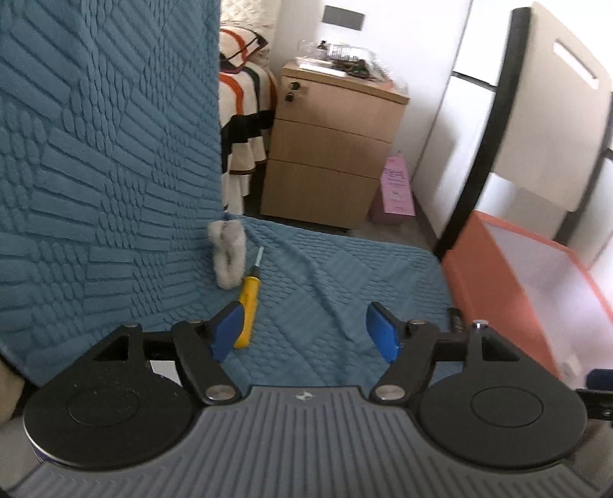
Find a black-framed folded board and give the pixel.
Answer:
(556, 115)

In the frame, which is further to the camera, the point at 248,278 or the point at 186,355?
the point at 248,278

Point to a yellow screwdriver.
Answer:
(249, 303)

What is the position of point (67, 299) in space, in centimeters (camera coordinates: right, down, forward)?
(-15.0, 3.7, 13.0)

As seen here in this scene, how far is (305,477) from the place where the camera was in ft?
0.120

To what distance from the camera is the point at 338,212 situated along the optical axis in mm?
1098

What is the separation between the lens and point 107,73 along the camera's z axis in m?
0.135

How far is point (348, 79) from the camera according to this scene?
0.780m

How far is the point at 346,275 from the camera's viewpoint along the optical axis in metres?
0.403

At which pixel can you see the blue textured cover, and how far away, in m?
(326, 276), 0.394 m

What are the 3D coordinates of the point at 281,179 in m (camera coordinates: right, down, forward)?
(-0.088, -0.216, 1.004)

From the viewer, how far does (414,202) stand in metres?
1.395

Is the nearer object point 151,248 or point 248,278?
point 151,248

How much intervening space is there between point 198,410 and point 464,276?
0.435 m

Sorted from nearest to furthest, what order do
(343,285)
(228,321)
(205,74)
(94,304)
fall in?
(228,321) < (94,304) < (205,74) < (343,285)

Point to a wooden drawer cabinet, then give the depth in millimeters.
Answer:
(333,153), 942 millimeters

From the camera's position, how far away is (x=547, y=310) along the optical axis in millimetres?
414

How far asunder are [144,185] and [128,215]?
0.034 m

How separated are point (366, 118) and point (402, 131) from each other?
54.8 centimetres

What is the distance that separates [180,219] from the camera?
0.996ft

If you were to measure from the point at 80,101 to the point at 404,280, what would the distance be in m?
0.431
